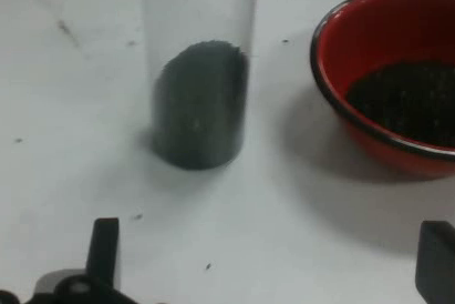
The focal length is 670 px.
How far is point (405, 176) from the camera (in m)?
0.429
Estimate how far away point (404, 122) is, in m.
0.421
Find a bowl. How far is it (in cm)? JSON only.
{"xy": [373, 28], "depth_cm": 46.3}
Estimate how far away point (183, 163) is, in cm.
43.5
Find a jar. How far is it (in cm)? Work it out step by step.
Position in the image: (199, 19)
Endpoints: (143, 21), (254, 21)
Apparent size = 254 - 143 = 111 px
Actual size ≈ 6.0 cm
Depth = focal length · actual size / apparent size = 670 · 6.0 / 111 = 36.2 cm
